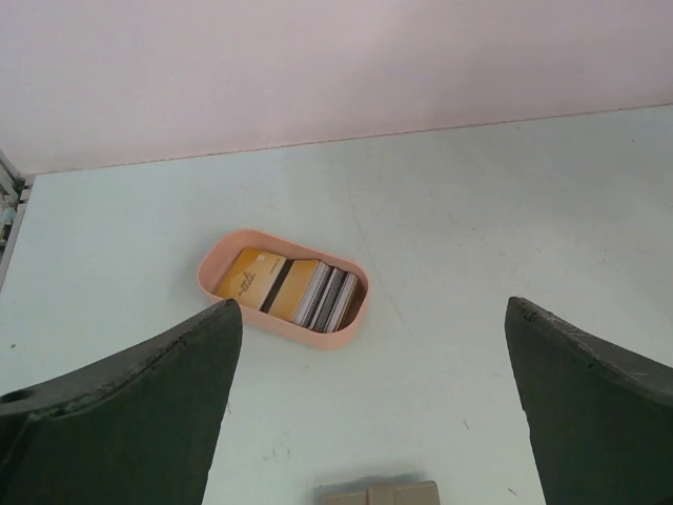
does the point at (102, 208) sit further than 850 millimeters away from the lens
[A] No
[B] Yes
A
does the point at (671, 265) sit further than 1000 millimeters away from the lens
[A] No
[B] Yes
A
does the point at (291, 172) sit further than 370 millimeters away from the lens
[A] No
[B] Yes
B
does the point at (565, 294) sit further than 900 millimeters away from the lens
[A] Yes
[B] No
B
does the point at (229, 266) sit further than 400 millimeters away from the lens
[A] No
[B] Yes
B
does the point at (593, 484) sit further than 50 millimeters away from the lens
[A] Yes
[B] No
A
